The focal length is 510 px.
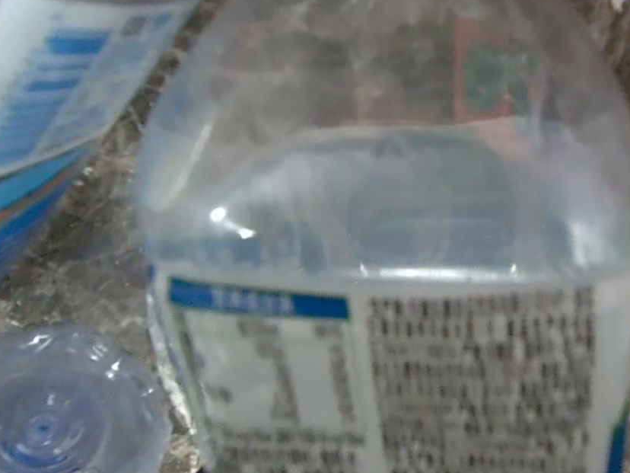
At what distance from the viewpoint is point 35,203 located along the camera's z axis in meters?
0.101

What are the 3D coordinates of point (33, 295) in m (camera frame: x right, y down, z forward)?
(-0.067, 0.013, 0.152)

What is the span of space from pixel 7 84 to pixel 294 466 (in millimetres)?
51

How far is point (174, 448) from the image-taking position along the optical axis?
164mm

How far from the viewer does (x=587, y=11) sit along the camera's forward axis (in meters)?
0.089

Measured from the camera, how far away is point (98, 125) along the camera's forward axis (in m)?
0.092

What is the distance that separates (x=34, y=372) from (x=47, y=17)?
0.089 metres

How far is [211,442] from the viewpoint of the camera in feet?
0.213

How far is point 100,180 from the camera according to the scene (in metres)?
0.134

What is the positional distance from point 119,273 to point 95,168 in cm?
2.5

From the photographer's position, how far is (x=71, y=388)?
0.132 metres

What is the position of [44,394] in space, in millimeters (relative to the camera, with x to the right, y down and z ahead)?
(-53, 30, 128)

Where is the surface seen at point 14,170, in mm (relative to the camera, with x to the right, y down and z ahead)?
(-39, -9, 83)

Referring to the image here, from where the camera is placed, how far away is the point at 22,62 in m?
0.065

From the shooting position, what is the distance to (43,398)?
0.128m
